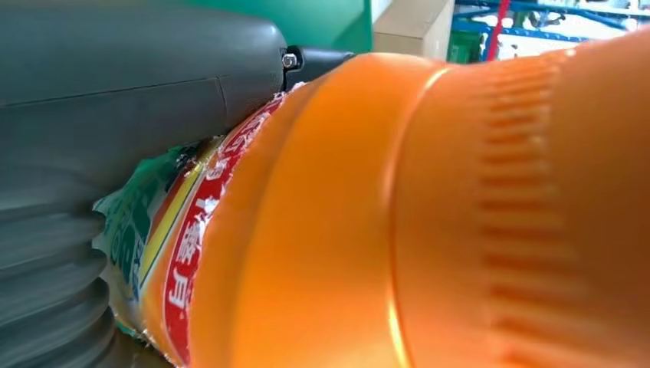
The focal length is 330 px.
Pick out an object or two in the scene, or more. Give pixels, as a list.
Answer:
- grey hand cover (116, 115)

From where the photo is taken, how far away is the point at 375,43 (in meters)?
0.68
